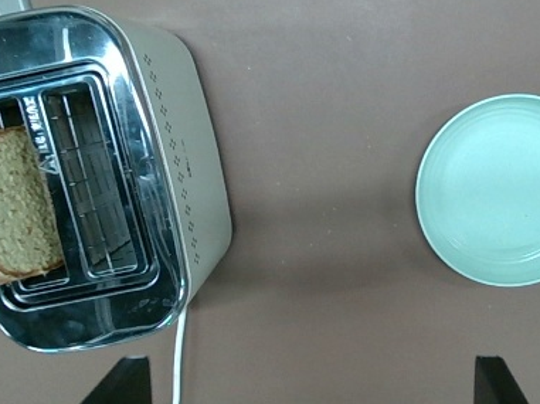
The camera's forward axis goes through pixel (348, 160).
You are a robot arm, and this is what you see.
### Could you work out the 3D offset from the gripper's fingertips to the toaster? Three numbers please, in metres, along the camera axes: x right, y down, z forward.
(-0.160, -0.112, 0.217)

